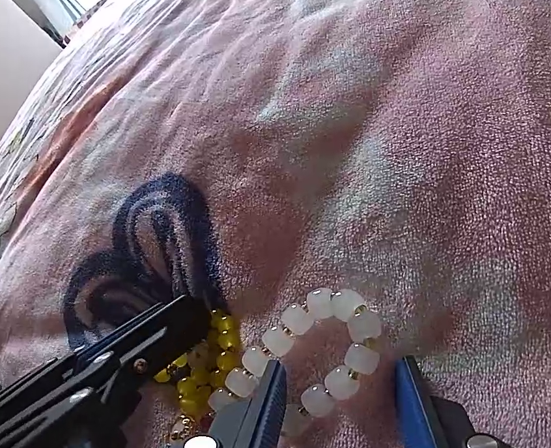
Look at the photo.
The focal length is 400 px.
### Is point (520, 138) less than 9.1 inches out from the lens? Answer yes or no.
yes

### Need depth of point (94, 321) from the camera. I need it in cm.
19 centimetres

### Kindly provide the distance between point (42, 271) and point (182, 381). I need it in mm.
163 millimetres

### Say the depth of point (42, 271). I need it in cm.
24 centimetres

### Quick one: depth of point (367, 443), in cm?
10 centimetres

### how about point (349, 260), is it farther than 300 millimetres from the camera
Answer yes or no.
no

